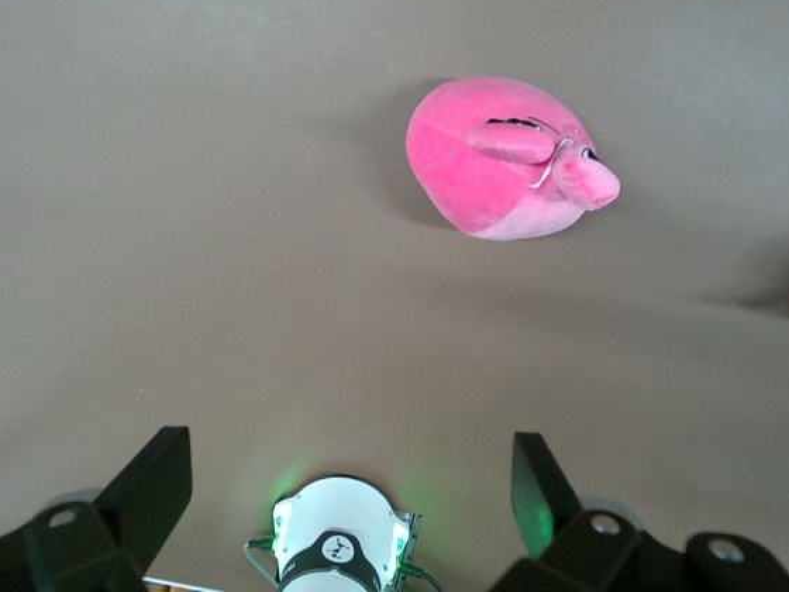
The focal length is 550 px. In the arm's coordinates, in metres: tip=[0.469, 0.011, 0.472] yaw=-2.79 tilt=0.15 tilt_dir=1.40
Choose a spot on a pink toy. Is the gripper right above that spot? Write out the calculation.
Pink toy: pixel (502, 155)
Where the gripper would land: (407, 225)
Offset right in the picture ≈ 0.080 m
Offset up in the picture ≈ 0.081 m
Picture right, in the arm's axes = (cos(yaw), sin(yaw)) = (cos(-2.79), sin(-2.79)) = (-0.939, -0.344)
Picture up, in the arm's axes = (-sin(yaw), cos(yaw)) = (0.344, -0.939)
Move = offset right × picture right + offset up × picture up = 0.080 × (-0.939, -0.344) + 0.081 × (0.344, -0.939) = (-0.047, -0.104) m
Target = tip + move = (0.469, 0.011) + (-0.047, -0.104) = (0.422, -0.093) m
Distance to move = √((-0.047)² + (-0.104)²) = 0.114 m
Lined up (within 0.02 m)? 0.114 ≥ 0.02, so no
